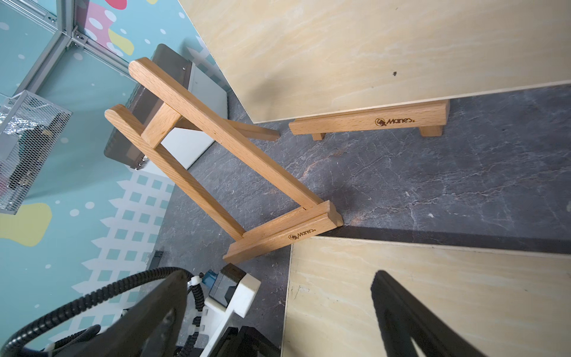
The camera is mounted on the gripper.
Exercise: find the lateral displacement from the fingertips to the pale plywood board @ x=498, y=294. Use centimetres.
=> Should be 17.5 centimetres right.
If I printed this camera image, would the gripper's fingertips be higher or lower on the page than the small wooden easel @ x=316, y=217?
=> The gripper's fingertips are lower in the camera image.
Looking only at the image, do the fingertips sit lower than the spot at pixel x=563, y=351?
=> No.
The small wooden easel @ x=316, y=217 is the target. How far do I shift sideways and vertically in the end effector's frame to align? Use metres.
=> You'd move 0.040 metres right and 0.060 metres down.
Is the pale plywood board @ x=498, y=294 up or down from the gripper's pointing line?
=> The gripper should go down.
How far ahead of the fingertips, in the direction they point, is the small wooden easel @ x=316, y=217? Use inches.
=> Something like 4.9 inches.
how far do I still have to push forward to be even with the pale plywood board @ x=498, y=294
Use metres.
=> Approx. 0.042 metres.
